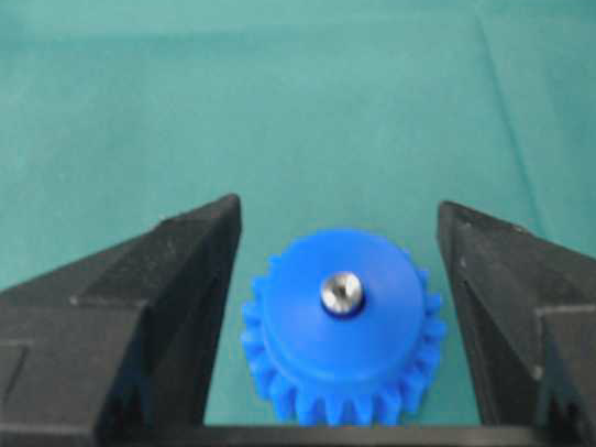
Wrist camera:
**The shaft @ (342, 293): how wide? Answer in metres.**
0.012 metres

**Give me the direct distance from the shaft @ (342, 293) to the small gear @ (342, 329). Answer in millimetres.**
10 millimetres

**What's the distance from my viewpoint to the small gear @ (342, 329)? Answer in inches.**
8.2 inches

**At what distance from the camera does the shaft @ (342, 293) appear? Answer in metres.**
0.210 metres

